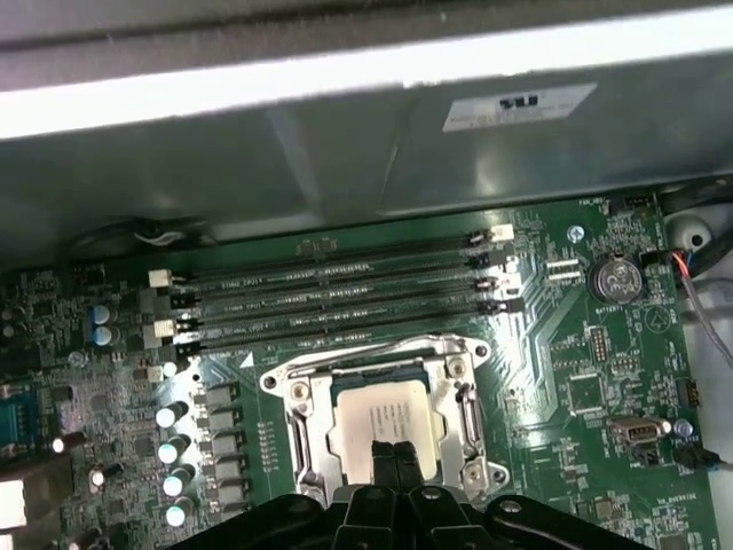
Can you tell how far the spot at (48, 434) is from the camera?
Answer:
0.195 meters
What's the depth to the spot at (78, 235)?
Answer:
0.158 meters
The spot at (557, 434): less than 0.08 meters from camera?
Answer:
no
In the actual world, the spot at (48, 434) is how far from the spot at (652, 524)?
Answer:
0.271 meters
So how far away from us is the spot at (657, 114) in this picture?
Answer:
0.114 meters
Tell me how far into the scene the spot at (17, 442) sits, measured from the camera.
Answer:
0.189 meters
how far is it the spot at (557, 434) to the spot at (657, 114)
Answer:
0.143 meters
